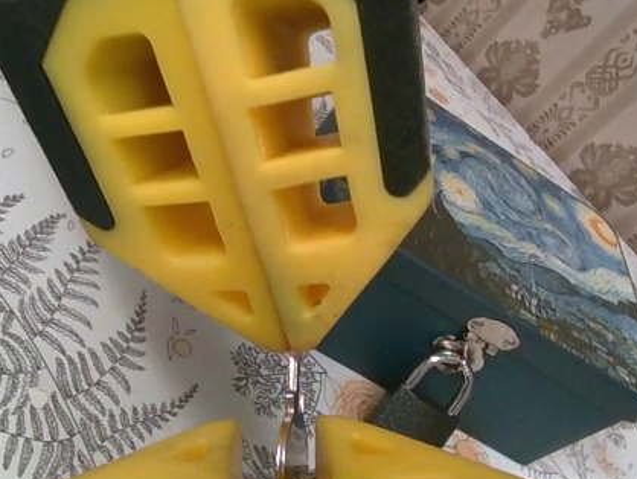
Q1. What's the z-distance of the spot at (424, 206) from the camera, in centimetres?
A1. From where the picture was taken, the spot at (424, 206) is about 7.9 cm away.

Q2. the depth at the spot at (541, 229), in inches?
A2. The z-distance from the camera to the spot at (541, 229) is 11.5 in.

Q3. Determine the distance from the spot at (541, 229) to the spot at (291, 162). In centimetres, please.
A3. Going straight from the spot at (541, 229) to the spot at (291, 162) covers 24.4 cm.

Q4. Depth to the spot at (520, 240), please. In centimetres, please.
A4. The spot at (520, 240) has a depth from the camera of 27.5 cm.

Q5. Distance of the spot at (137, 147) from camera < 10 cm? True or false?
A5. true

